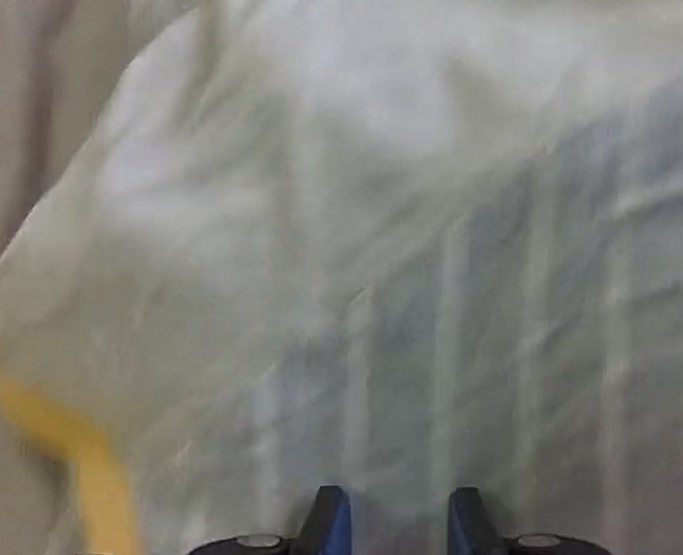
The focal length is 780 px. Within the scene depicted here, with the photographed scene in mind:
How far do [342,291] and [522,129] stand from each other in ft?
0.18

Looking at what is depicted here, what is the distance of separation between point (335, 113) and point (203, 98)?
0.109 feet

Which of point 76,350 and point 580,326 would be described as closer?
point 580,326

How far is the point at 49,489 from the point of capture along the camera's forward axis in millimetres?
175

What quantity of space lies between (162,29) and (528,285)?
0.12 meters

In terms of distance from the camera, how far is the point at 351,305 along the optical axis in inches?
6.69

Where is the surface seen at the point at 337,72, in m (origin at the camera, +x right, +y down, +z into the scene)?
(-0.001, -0.050, 0.186)

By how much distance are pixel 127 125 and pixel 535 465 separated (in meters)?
0.12

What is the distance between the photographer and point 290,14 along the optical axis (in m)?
0.20

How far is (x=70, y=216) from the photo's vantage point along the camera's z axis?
0.18 metres

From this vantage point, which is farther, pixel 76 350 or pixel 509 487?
pixel 76 350

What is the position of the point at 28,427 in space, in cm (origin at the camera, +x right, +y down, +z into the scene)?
(-7.8, 3.6, 18.0)

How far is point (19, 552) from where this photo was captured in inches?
6.73

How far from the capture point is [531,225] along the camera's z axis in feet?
0.54

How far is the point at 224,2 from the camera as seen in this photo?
199mm

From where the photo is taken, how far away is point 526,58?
0.18 meters

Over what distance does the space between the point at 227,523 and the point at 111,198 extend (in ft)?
0.26

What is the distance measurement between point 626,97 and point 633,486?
8.8cm

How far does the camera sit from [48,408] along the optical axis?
0.18 meters

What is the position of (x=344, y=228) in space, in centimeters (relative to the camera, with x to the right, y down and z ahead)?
(0.1, -1.1, 17.5)

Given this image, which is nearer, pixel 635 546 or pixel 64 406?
pixel 635 546
